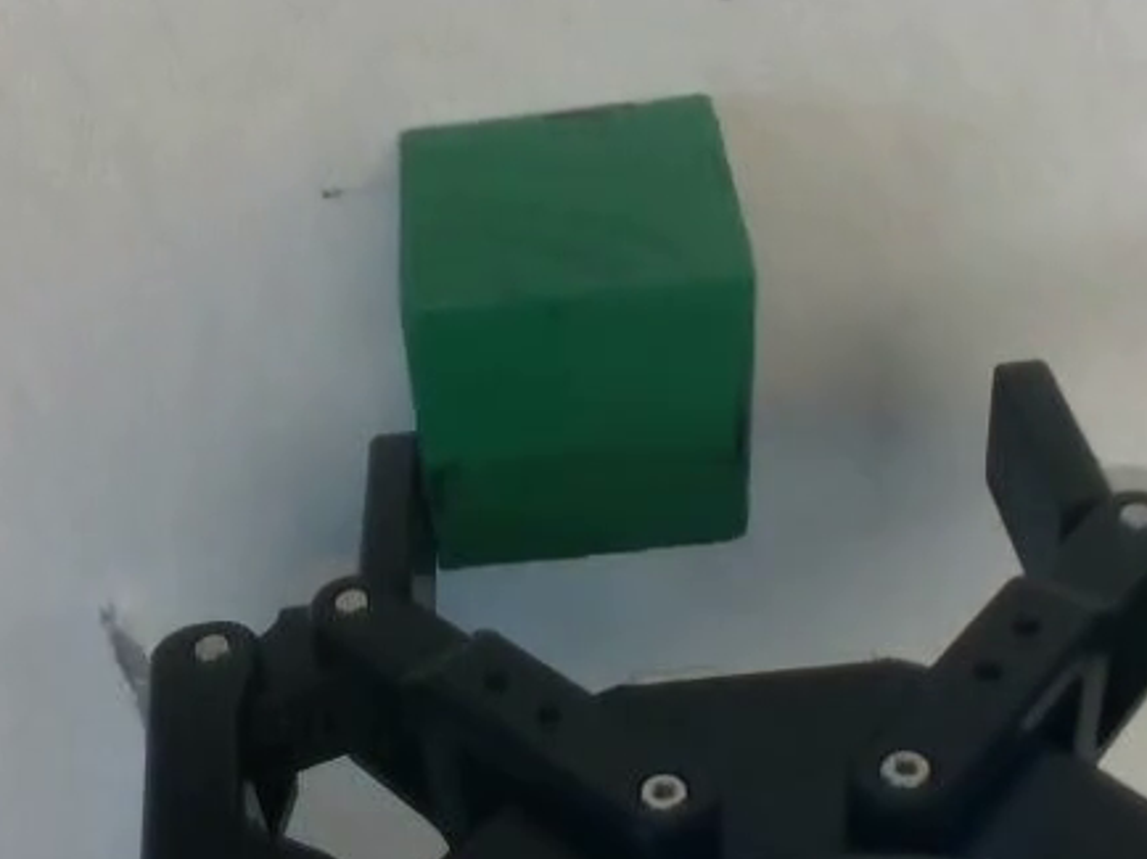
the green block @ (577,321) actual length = 6.7 centimetres
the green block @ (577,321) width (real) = 4.8 centimetres
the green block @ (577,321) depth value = 21.8 centimetres
